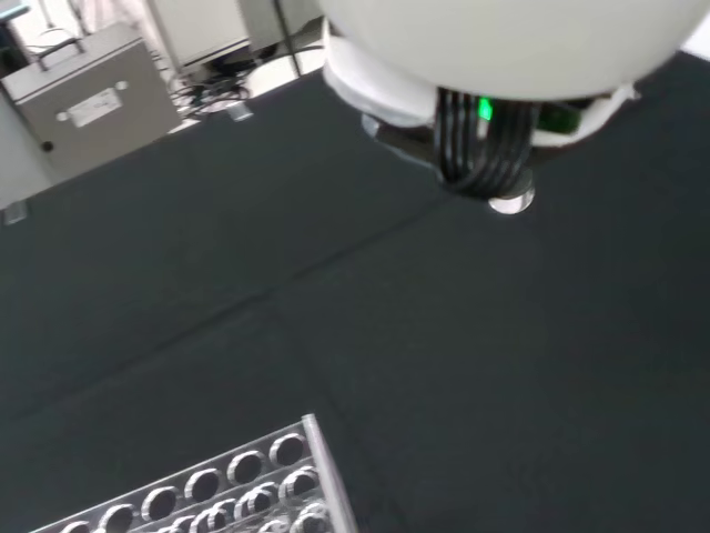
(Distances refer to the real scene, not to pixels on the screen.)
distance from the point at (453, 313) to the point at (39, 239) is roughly 448 millimeters
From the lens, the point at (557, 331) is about 481 millimeters away.
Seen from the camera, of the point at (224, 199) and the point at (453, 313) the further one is the point at (224, 199).
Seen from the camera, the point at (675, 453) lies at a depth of 400 millimeters.
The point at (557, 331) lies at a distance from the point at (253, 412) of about 224 millimeters.
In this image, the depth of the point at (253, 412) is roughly 485 millimeters.
